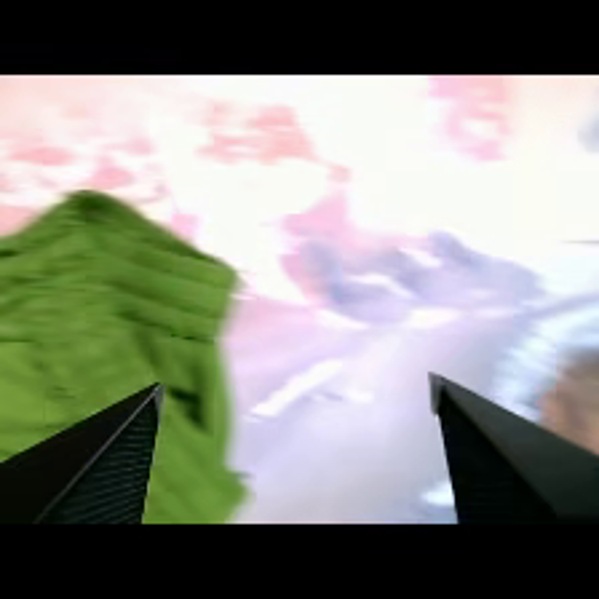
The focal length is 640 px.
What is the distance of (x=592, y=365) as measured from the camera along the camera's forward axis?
0.343m

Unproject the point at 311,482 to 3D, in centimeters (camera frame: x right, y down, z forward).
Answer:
(1.7, 9.2, 34.0)

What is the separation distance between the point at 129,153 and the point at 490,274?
8.50 inches

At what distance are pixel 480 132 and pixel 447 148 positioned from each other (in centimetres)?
2.1

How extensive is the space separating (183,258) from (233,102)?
103 millimetres

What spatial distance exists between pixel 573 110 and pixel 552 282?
0.333ft

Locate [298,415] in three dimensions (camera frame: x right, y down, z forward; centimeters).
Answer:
(1.0, 5.7, 34.6)

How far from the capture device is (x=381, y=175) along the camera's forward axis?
0.367 m

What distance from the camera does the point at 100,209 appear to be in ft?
1.156

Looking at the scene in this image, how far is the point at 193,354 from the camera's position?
0.340 meters

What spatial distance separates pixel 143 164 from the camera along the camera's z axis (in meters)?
0.370

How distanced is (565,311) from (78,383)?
0.263m

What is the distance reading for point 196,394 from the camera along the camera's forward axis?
0.337m

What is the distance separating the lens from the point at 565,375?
1.125 feet

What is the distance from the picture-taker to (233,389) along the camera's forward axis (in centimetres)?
34.6

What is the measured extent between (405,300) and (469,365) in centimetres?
4.9

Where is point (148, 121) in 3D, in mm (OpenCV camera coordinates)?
(-77, -110, 377)

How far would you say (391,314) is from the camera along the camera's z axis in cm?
35.7
